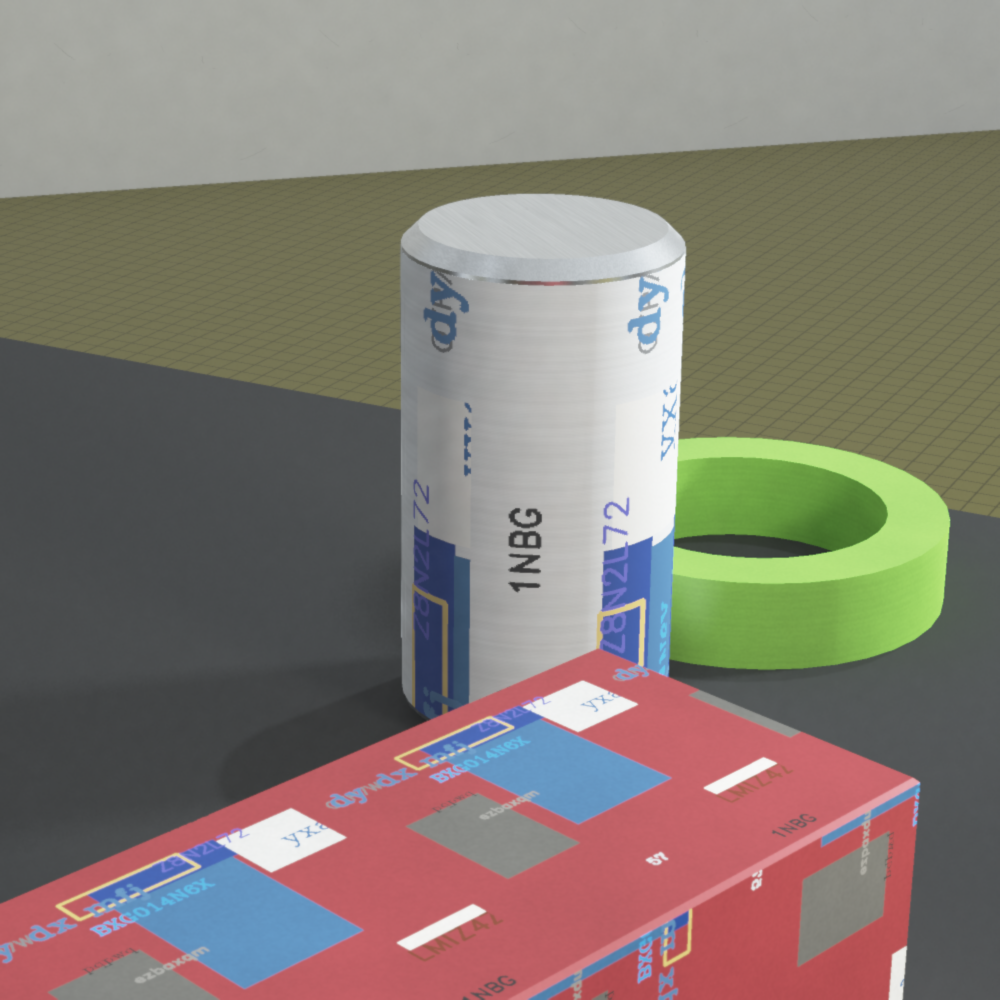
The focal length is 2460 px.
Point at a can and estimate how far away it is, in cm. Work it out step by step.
Pixel: (536, 440)
Edge pixels: (401, 457), (676, 456)
Apparent span = √((676 − 401)² + (457 − 456)²) = 275 px
Real span ≈ 6.5 cm
Distance from the camera = focal length × real span ÷ apparent span = 2460 × 6.5 ÷ 275 = 58.1 cm
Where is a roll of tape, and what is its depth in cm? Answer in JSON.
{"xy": [804, 592], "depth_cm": 62.6}
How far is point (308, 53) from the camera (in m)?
3.672
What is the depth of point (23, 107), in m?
3.564
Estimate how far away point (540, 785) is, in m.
0.367
